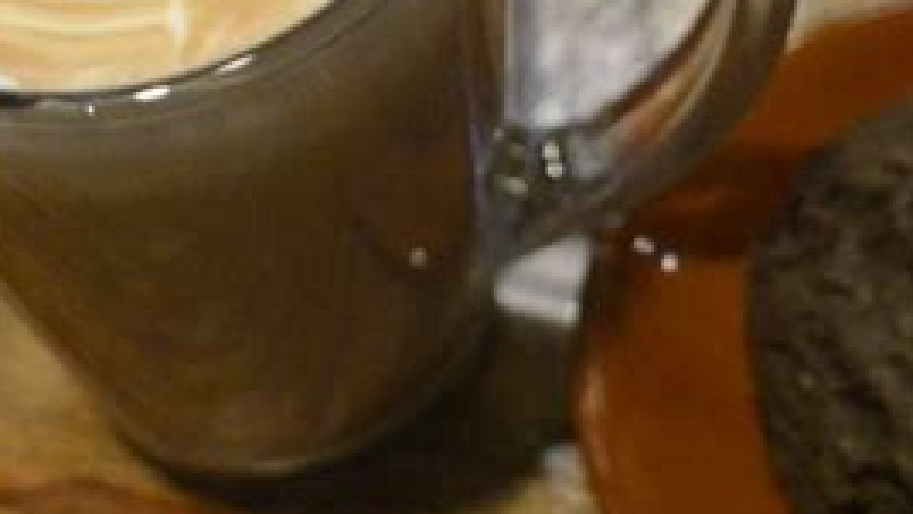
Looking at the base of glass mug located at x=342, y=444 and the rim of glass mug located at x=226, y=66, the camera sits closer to the rim of glass mug.
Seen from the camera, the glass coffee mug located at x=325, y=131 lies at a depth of 334 millimeters.
